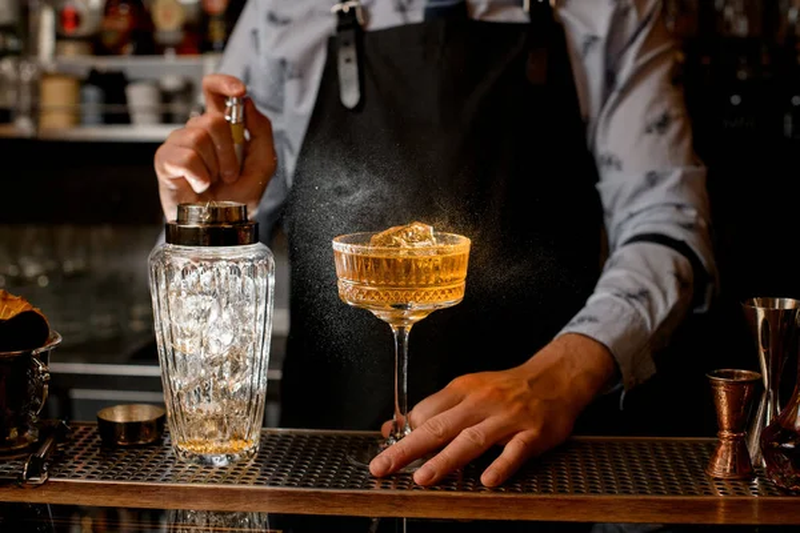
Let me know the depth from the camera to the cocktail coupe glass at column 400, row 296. 107.4 centimeters.
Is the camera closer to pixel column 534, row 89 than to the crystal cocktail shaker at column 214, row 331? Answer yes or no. No.
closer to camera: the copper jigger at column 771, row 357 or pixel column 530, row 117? The copper jigger at column 771, row 357.
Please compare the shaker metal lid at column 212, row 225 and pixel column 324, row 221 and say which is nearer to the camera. The shaker metal lid at column 212, row 225.
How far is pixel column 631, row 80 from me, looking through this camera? 142.0 centimeters.
